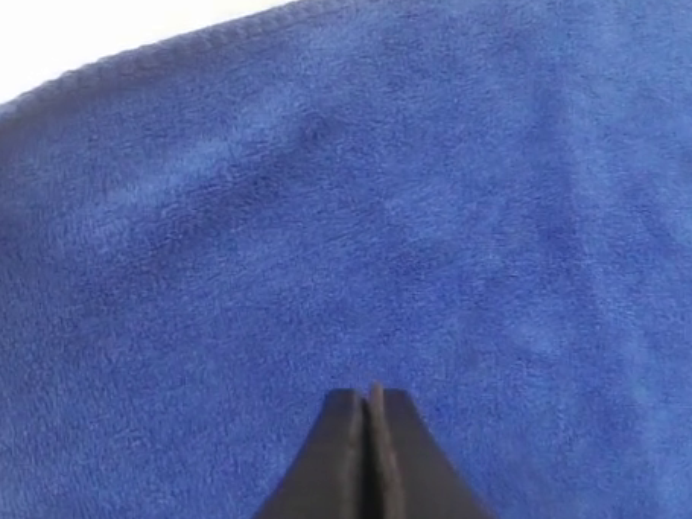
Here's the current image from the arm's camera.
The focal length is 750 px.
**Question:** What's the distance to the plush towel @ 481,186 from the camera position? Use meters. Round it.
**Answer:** 0.22 m.

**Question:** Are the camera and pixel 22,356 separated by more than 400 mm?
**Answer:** No.

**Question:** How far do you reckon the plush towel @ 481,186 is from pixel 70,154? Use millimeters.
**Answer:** 115 mm.

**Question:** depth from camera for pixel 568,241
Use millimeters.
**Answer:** 232 mm.

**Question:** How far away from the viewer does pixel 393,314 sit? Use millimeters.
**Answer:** 210 mm.

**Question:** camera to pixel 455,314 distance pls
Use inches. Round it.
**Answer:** 9 in.

